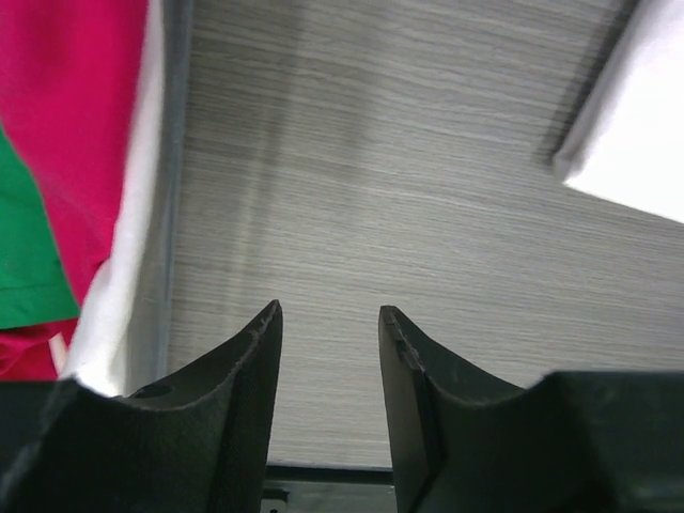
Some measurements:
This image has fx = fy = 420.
[request] Report the depth value at pixel x=301, y=47. A rough figure will do.
[reply] Approx. 19 centimeters
[request] How far do you reckon pixel x=158, y=78 is from pixel x=301, y=47? A rough figure will do.
[reply] Approx. 10 centimeters
[request] Depth-wise, pixel x=158, y=78 or pixel x=233, y=250: which comes first?
[reply] Pixel x=158, y=78
[request] Depth to pixel x=12, y=260, please. A rough figure will do.
[reply] Approx. 18 centimeters
